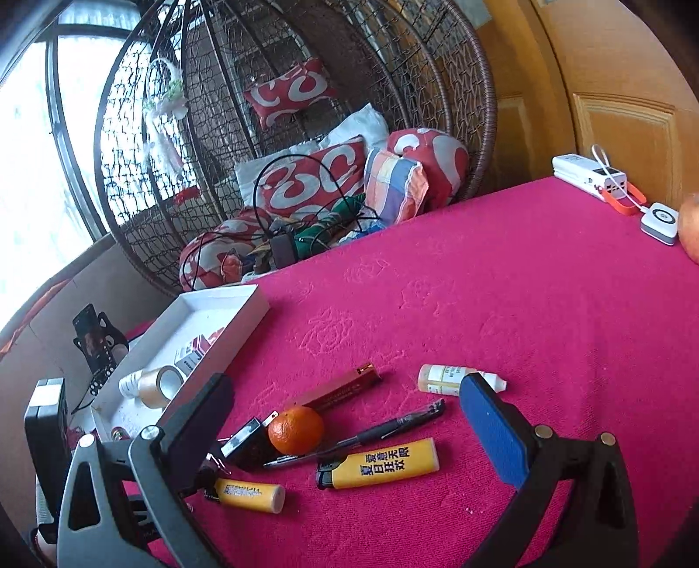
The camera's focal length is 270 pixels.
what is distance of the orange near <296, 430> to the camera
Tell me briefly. 6.5 in from the camera.
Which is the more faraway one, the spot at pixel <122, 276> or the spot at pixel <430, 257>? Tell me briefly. It would be the spot at pixel <122, 276>.
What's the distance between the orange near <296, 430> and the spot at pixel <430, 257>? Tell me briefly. Around 9.7 in, point to point.
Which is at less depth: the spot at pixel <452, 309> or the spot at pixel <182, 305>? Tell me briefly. the spot at pixel <452, 309>
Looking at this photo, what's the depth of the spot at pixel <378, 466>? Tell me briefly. Depth: 5.5 in.
